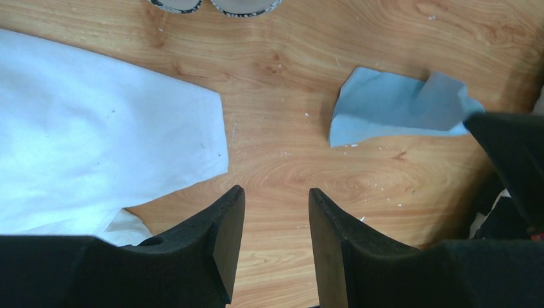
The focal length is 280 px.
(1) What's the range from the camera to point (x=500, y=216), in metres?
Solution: Roughly 0.346 m
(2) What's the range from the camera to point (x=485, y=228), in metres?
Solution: Roughly 0.348 m
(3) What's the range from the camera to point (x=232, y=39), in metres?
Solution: Roughly 0.207 m
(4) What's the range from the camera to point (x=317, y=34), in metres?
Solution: Roughly 0.234 m
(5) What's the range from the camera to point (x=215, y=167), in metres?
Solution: Roughly 0.224 m
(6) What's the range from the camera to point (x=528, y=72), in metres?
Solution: Roughly 0.387 m
